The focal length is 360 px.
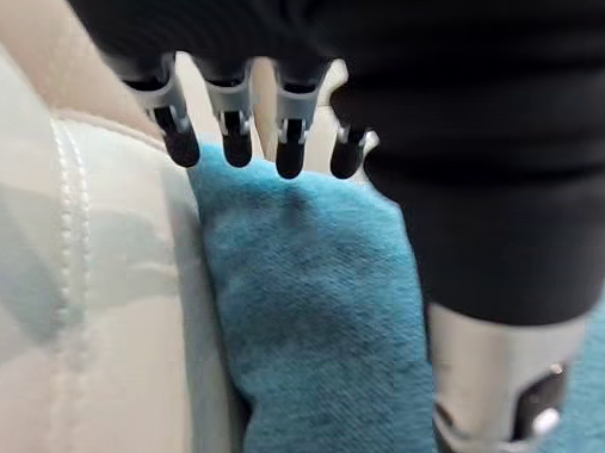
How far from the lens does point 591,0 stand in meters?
0.043

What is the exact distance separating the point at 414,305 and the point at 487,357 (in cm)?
5.1

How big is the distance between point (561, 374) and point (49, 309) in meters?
0.112

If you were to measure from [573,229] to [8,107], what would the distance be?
0.448ft

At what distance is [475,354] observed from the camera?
6.6 cm

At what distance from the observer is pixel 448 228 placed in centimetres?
5.7

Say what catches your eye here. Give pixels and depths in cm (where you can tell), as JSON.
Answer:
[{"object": "cream sofa cushion", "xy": [41, 299], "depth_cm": 8.6}, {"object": "teal cushion", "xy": [338, 336]}]

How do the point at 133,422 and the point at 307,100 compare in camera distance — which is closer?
the point at 133,422

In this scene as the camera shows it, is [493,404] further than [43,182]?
No

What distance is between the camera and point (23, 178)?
9.6 cm

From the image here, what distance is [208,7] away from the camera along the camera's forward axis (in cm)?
6.3

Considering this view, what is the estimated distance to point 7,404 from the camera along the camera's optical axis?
0.233ft

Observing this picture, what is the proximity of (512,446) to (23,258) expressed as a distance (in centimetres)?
11.9

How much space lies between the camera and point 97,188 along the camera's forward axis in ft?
0.398

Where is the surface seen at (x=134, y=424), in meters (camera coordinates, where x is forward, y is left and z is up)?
(0.088, 0.043, -0.050)

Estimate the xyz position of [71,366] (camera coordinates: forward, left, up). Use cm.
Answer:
(8.5, 5.7, -3.4)

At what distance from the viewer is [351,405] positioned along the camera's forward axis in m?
0.100

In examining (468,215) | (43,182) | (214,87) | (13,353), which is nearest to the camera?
(468,215)
